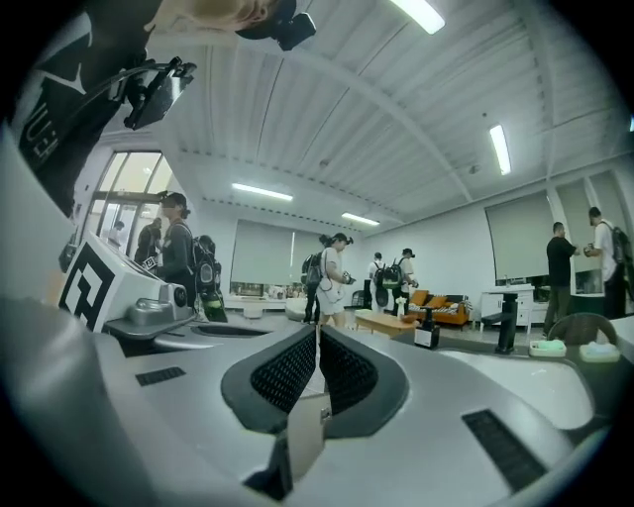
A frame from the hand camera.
distance to pixel (426,258) minus distance to pixel (280,119) = 1.96 meters.
camera depth of pixel (337,168) = 2.42 meters.
depth reading for pixel (206,151) = 1.85 meters.
direct distance pixel (438,238)–pixel (377,202) = 1.83 meters.
foreground pick, pixel (438,238) vs pixel (281,284) = Pixel (438,238).
camera-to-pixel (377,202) distance = 3.43 meters.
